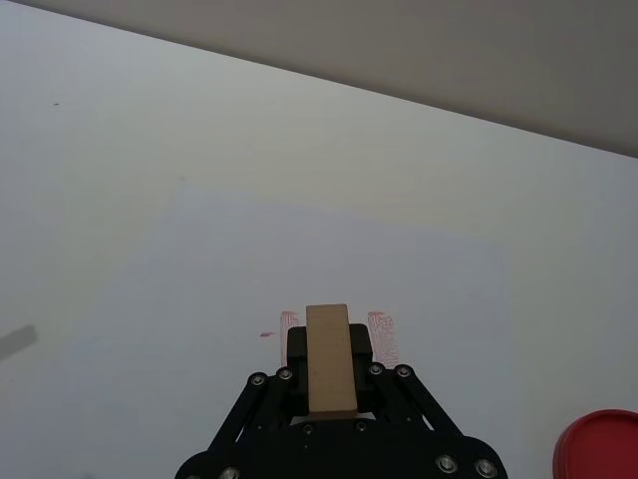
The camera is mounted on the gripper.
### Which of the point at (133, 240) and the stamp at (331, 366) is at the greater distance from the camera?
The more distant is the point at (133, 240).

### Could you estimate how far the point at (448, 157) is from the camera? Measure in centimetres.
The point at (448, 157) sits about 25.6 cm away.

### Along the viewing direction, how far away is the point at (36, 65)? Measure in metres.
Around 0.311 m.

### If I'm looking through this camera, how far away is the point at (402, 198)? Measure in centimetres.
It's about 23.8 cm away.

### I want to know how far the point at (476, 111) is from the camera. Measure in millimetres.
Estimated at 331 mm.

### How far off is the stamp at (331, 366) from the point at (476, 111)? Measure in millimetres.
Close to 272 mm.

